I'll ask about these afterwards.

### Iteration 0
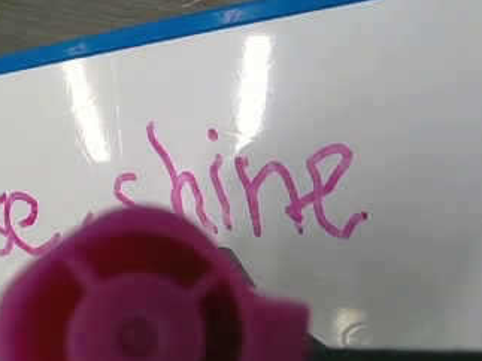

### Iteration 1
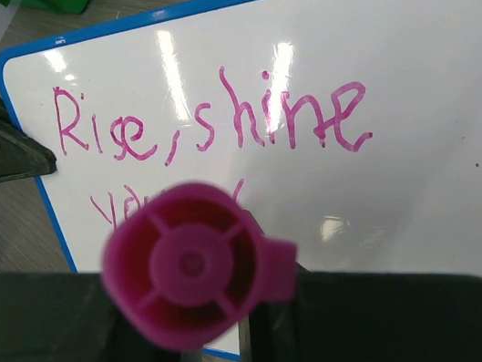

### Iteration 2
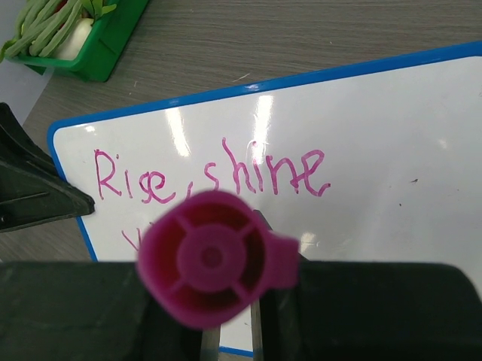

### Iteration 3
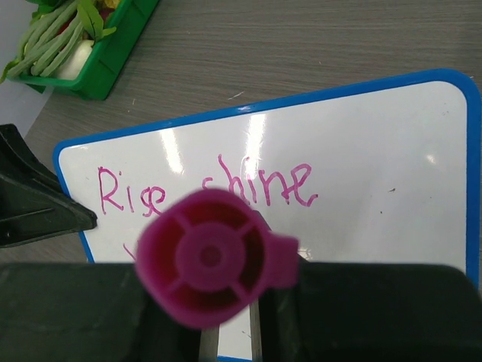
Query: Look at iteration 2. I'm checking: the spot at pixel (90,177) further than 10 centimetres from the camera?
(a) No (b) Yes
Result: (b)
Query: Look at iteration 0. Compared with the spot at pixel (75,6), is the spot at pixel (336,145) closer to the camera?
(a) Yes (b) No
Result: (a)
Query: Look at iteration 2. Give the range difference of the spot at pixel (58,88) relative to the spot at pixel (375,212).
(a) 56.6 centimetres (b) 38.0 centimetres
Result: (b)
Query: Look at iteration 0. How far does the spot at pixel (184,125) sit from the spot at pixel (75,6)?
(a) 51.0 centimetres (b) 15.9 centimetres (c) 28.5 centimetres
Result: (c)
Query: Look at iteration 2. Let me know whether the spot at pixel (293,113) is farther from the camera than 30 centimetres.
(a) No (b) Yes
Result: (a)
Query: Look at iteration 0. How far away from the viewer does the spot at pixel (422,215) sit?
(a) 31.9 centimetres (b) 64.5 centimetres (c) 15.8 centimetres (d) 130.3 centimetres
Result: (c)
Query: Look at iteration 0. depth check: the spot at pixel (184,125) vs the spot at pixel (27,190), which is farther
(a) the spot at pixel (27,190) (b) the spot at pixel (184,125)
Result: (a)
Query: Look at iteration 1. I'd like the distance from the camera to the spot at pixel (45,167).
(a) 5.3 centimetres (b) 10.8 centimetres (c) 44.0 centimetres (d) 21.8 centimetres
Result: (d)
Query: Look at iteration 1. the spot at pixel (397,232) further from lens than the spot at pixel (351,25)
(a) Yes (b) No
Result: (a)
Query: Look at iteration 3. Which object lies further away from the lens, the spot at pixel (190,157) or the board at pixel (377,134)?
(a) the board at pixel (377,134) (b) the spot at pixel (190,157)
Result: (b)
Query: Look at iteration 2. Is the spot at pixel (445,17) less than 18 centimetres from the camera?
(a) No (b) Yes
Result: (a)
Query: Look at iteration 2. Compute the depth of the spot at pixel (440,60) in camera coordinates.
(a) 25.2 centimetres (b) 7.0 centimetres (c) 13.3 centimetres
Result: (c)
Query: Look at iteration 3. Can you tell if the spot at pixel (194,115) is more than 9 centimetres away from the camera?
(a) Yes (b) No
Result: (a)
